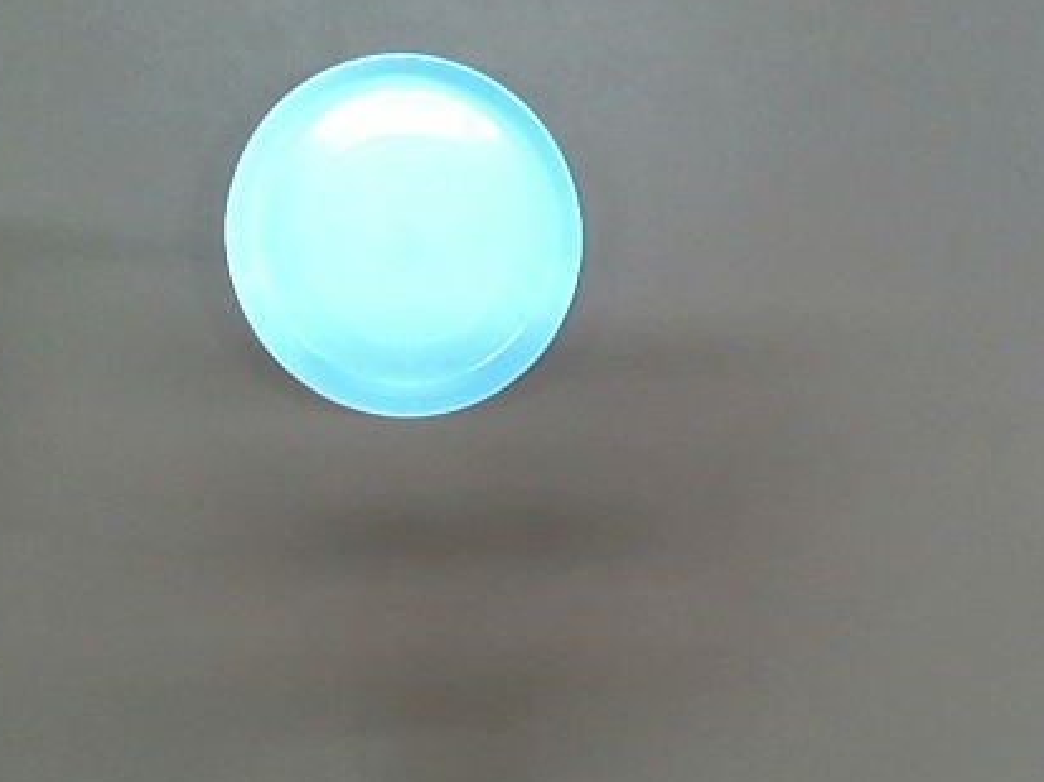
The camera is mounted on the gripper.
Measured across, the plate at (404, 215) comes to 18.6 cm.
